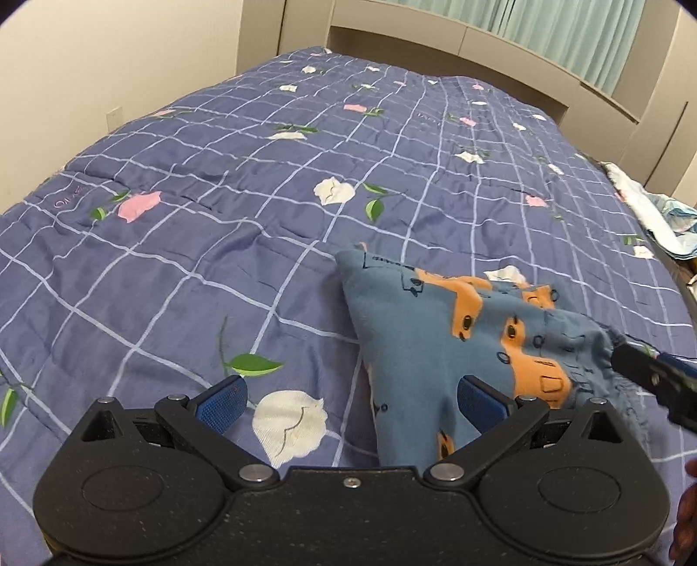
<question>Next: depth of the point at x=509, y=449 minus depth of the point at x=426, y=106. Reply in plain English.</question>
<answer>I'd say -577 millimetres.</answer>
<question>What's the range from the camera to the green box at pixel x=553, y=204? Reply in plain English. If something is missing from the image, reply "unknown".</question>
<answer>unknown</answer>
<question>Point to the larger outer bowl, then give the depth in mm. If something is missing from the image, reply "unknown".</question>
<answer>unknown</answer>
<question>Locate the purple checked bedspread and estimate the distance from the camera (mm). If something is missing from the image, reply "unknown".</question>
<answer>x=217, y=209, 265 millimetres</answer>
